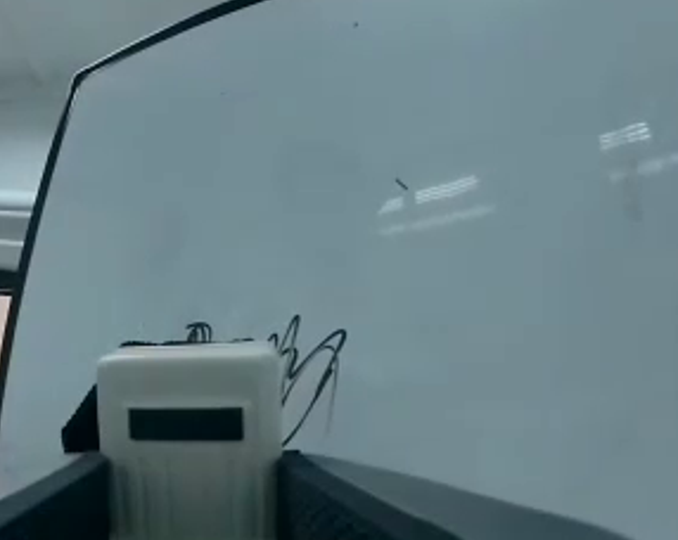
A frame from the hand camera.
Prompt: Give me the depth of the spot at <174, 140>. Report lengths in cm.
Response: 31.6cm

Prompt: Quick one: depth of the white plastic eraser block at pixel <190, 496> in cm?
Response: 8.0cm

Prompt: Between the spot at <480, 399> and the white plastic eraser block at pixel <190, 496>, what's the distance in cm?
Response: 17.6cm

